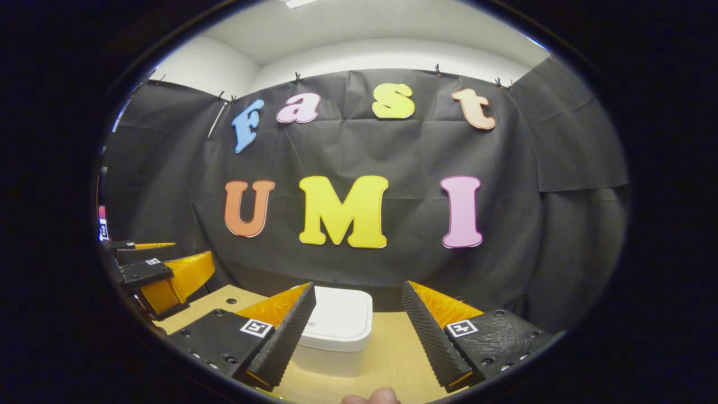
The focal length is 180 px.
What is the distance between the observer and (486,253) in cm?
56.1

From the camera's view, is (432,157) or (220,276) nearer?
(432,157)

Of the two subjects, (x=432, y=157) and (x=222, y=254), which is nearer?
(x=432, y=157)

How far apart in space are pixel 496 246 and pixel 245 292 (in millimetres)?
1169

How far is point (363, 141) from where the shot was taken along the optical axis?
0.687m

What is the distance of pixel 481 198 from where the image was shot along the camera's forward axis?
568 mm

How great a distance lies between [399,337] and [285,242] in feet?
2.035

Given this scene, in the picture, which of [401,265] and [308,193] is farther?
[308,193]

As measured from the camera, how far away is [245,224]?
2.318ft

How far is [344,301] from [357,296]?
35 mm

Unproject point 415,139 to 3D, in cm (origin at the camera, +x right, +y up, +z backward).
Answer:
(22.3, 31.8, -65.3)

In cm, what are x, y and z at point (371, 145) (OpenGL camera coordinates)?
(4.5, 29.1, -68.2)

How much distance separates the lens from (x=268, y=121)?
29.65 inches

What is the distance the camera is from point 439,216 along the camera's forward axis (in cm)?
61.0

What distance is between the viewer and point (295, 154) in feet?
2.351

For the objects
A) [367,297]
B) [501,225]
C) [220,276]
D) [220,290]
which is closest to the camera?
[367,297]

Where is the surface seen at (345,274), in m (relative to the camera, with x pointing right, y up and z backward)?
(-0.059, -0.287, -0.649)

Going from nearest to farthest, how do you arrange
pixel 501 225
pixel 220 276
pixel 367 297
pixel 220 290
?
1. pixel 367 297
2. pixel 501 225
3. pixel 220 290
4. pixel 220 276

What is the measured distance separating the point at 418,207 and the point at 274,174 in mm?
626

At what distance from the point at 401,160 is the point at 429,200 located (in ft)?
0.662

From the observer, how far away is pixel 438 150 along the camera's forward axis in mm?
628

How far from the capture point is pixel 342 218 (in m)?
0.669

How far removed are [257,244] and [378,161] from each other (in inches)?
26.16
